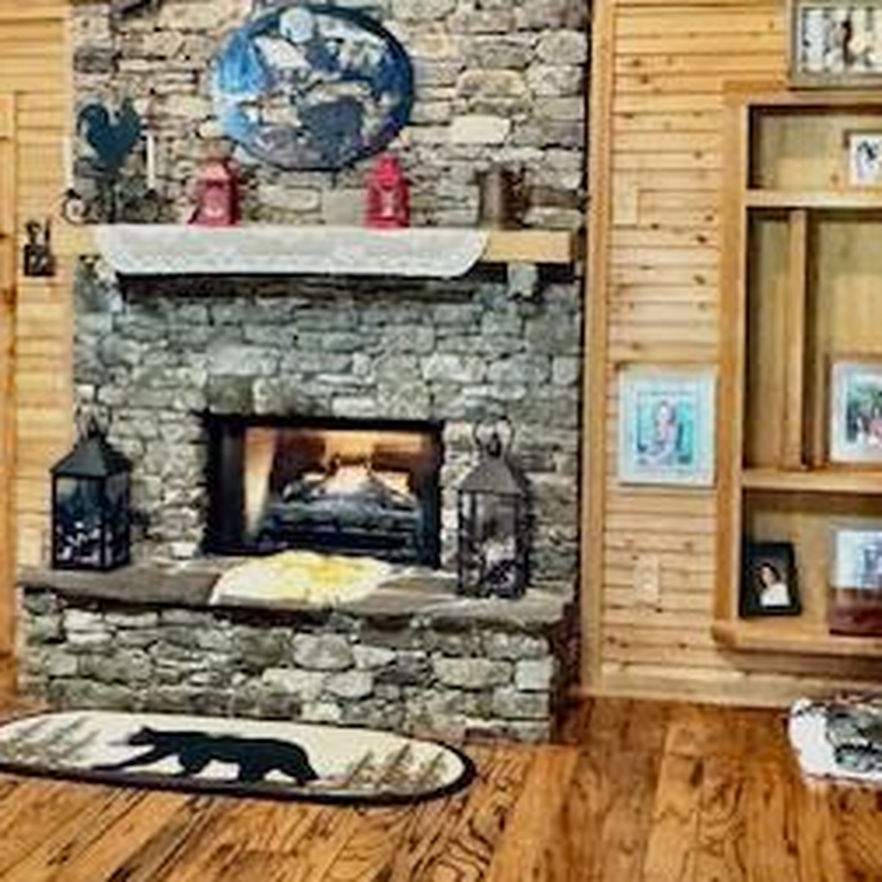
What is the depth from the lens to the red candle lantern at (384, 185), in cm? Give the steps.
Edge pixels: (388, 151), (388, 229)
Real span across the view ≈ 28.6 cm
Apparent span = 229 - 151 = 78 px
Focal length ≈ 1270 px
Depth = focal length · real span / apparent span = 1270 · 28.6 / 78 = 465.7 cm
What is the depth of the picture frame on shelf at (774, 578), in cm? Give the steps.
Edge pixels: (770, 540), (770, 616)
Real span across the view ≈ 28.2 cm
Apparent span = 616 - 540 = 76 px
Depth = focal length · real span / apparent span = 1270 · 28.2 / 76 = 471.2 cm
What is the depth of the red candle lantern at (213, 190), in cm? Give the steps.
Edge pixels: (215, 154), (215, 227)
Real span across the view ≈ 27.4 cm
Apparent span = 227 - 154 = 73 px
Depth = focal length · real span / apparent span = 1270 · 27.4 / 73 = 476.7 cm
